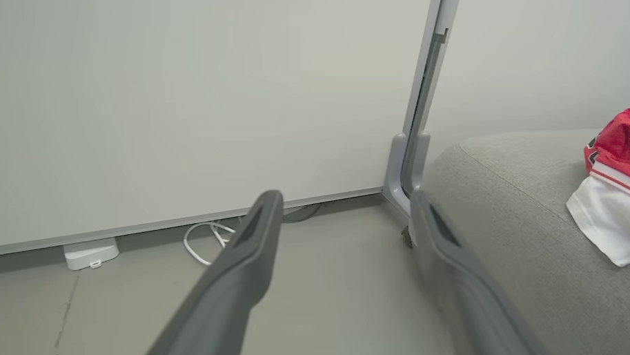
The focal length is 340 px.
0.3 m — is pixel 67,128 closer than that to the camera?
no
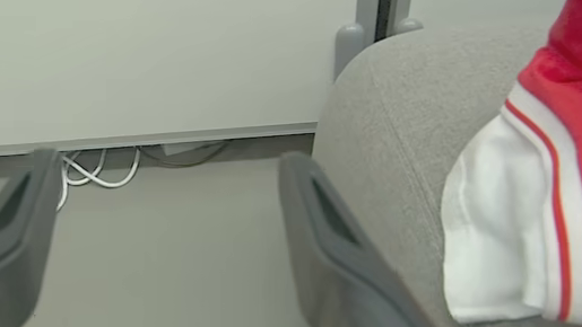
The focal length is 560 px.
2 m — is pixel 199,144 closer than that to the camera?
yes
